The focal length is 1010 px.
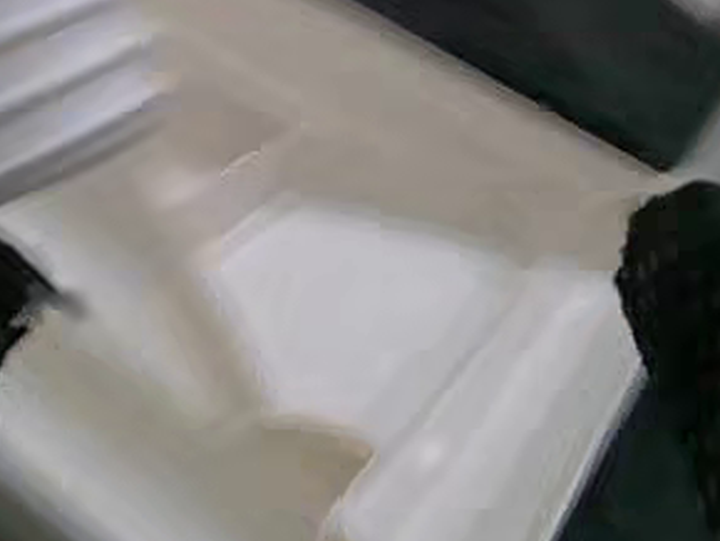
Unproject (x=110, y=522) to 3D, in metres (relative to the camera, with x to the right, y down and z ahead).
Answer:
(-0.064, 0.064, 0.254)

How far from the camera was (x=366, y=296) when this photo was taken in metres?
0.382

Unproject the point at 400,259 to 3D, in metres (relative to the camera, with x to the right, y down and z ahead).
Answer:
(0.015, -0.005, 0.406)

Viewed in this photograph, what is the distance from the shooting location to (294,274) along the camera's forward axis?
1.238 feet

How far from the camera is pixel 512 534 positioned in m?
0.309

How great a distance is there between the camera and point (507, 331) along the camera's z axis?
0.390 metres

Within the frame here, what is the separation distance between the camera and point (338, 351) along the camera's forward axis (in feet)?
1.151

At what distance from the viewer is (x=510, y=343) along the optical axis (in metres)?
0.385

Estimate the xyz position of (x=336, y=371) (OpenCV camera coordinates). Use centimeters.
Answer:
(-0.9, 3.3, 34.2)

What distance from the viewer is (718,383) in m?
0.085

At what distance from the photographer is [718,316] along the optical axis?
0.279 ft

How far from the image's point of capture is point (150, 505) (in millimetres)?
263
